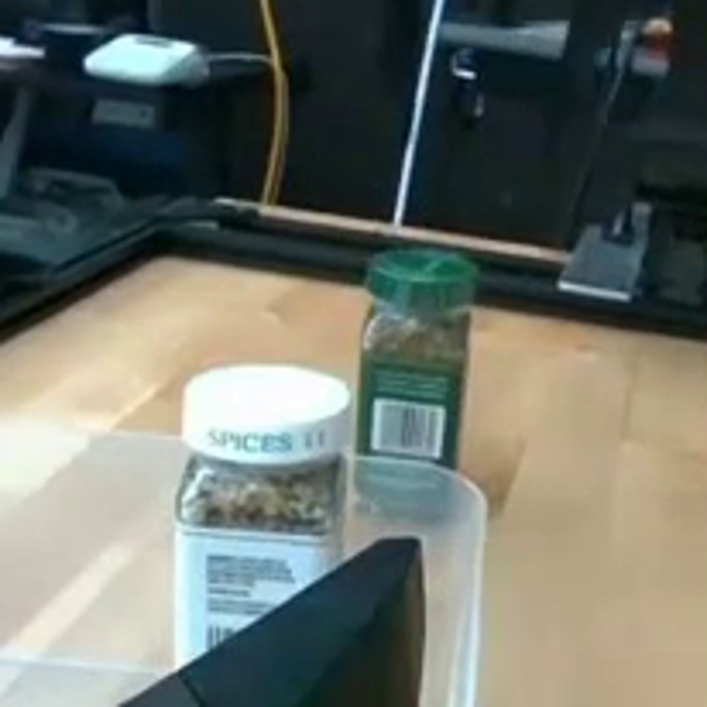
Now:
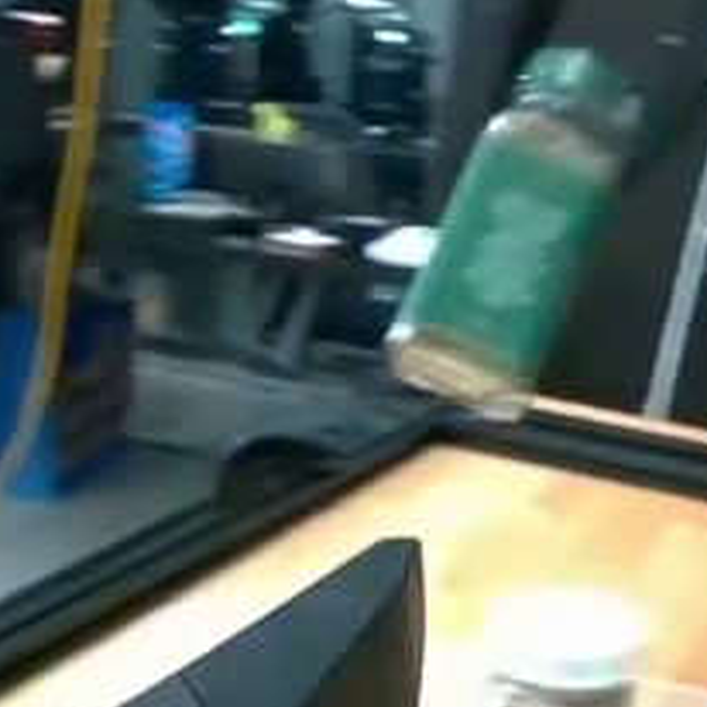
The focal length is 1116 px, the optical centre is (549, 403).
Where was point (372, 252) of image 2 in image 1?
[88, 64]
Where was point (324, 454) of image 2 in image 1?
[23, 266]
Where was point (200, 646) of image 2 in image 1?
out of view
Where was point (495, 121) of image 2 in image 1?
moved
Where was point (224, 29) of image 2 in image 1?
out of view
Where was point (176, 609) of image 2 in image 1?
out of view
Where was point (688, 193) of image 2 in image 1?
out of view
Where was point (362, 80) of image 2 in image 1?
out of view
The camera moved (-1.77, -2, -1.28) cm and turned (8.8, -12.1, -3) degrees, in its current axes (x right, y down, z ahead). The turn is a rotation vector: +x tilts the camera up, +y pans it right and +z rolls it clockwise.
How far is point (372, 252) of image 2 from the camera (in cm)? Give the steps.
Match in image 1: (88, 64)
Lens distortion: small
Corrected for the turn = (88, 64) rotated by (-8.8, 12.1, 3) degrees = (368, 243)
Disparity in y = 243 - 252 = -9 px, too small to triangulate
Depth ≈ 230.5 cm
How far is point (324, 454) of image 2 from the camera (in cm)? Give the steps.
Match in image 1: (23, 266)
Lens distortion: small
Corrected for the turn = (23, 266) rotated by (-8.8, 12.1, 3) degrees = (295, 423)
Disparity in y = 423 - 454 = -31 px
Pixels from centre = 423 - 403 = 20 px
Depth = (focal length × move down - pixels from centre × move ahead) / disparity = (1116 × (-2) - 20 × (-1.28)) / (-31) = (-2232 - (-25.6)) / (-31) = -2206.4 / (-31) = 71.2 cm
